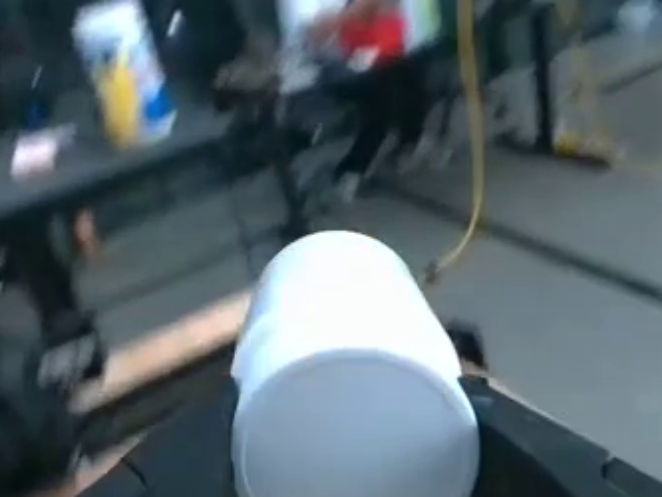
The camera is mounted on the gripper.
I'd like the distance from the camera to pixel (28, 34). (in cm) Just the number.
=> 291.5
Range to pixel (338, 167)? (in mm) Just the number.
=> 3806
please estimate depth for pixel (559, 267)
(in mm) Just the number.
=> 2659
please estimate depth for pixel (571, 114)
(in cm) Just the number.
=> 397.7
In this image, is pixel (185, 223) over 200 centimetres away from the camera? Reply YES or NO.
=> YES.
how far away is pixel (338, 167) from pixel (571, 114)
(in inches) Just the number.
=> 56.9
